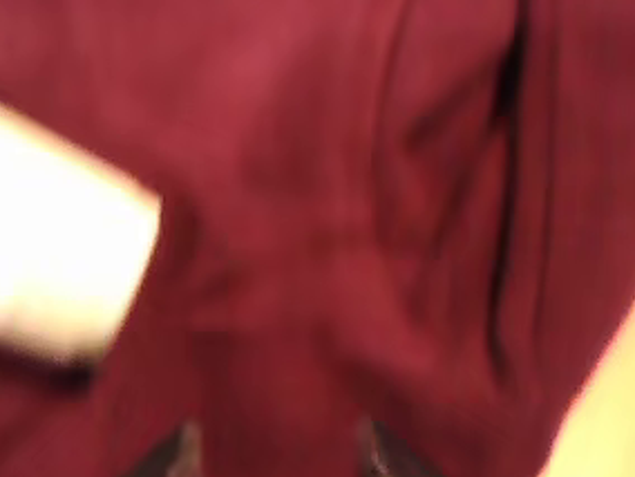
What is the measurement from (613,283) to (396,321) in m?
0.036

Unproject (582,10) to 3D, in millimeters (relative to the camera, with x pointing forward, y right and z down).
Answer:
(180, 46, -40)

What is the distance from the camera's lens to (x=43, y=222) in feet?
0.417

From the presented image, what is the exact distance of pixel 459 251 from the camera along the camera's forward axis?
16.8cm

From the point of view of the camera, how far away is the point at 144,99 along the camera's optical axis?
0.170 metres

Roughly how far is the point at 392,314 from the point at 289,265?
0.018 meters

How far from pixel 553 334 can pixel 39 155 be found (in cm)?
8.2

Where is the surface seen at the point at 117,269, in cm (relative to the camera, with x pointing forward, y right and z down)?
(13.1, -2.6, 0.4)

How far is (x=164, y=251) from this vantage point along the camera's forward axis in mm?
159

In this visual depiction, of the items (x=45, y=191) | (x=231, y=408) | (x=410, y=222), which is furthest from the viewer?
(x=410, y=222)

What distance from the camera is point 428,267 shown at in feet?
0.551

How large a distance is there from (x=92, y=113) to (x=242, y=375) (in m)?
0.051

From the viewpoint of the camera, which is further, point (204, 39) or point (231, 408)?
point (204, 39)

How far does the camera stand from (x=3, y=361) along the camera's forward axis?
146 millimetres

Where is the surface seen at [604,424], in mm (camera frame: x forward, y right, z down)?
(170, 47, 30)

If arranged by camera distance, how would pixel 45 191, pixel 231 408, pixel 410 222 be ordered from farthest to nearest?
1. pixel 410 222
2. pixel 231 408
3. pixel 45 191

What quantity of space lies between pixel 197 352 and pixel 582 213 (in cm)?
6.6

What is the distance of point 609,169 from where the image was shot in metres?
0.170

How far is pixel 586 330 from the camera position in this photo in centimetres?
16.2

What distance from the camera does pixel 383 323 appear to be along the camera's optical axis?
0.526 feet

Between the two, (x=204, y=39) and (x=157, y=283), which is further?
(x=204, y=39)

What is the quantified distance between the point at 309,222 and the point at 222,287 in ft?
0.062
